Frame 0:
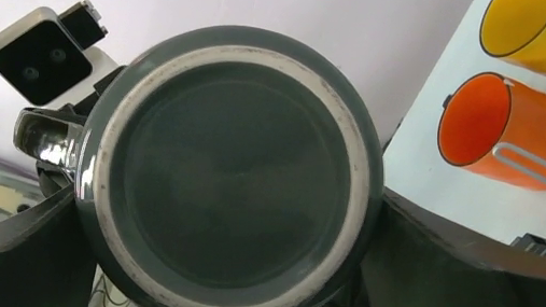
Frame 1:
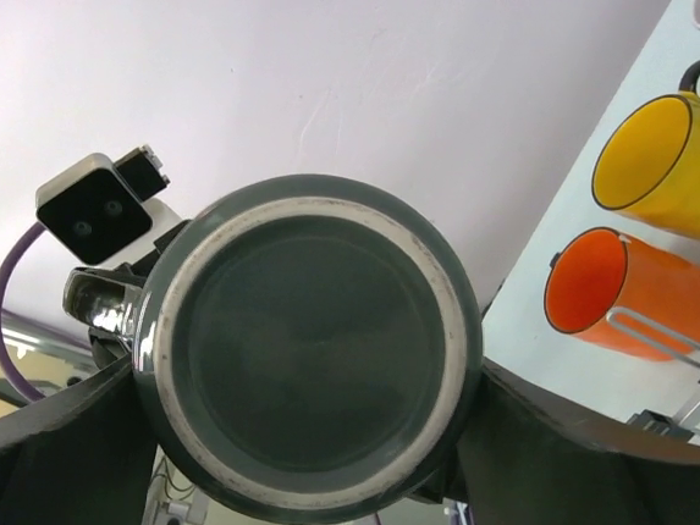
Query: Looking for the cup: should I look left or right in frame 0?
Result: right
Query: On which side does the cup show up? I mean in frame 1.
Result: right
